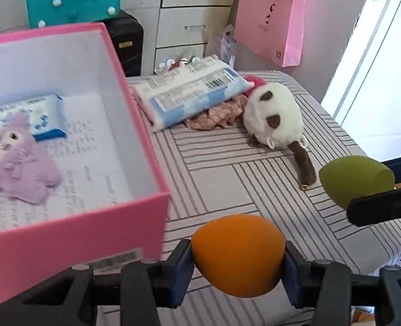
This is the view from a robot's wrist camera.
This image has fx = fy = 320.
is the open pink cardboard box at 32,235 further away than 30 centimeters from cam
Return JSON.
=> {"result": false}
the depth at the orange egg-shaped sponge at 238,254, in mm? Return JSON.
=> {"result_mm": 131}
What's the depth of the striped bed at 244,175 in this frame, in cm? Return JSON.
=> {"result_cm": 37.0}
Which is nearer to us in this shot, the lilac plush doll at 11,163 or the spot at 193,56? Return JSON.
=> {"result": "lilac plush doll at 11,163"}
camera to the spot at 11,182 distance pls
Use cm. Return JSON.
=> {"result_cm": 27.3}
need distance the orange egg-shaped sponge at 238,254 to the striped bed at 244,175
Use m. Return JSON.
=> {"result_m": 0.243}
